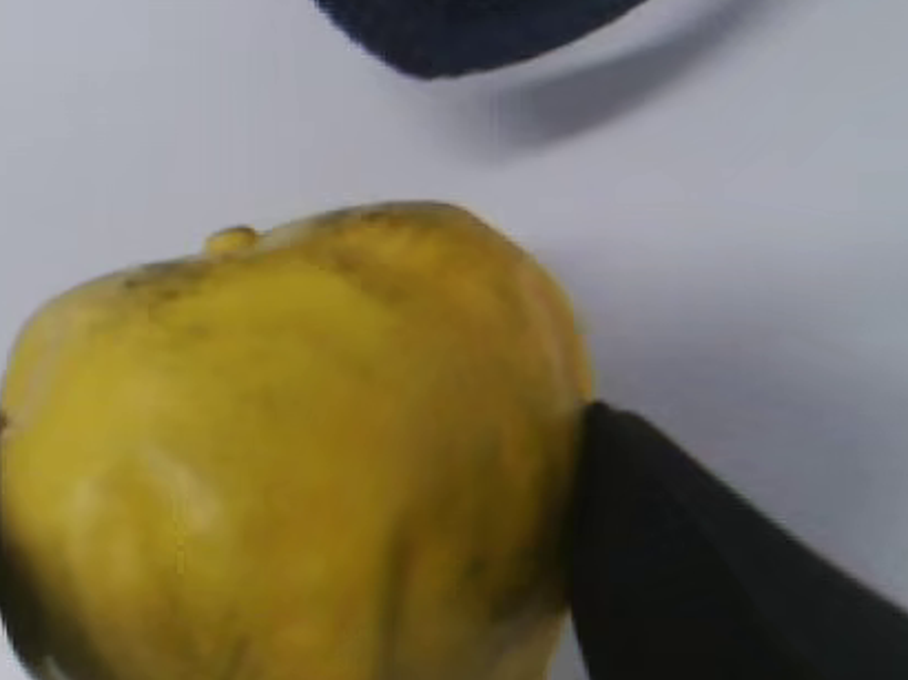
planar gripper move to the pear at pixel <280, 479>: Left 0.001 m and up 0.018 m.
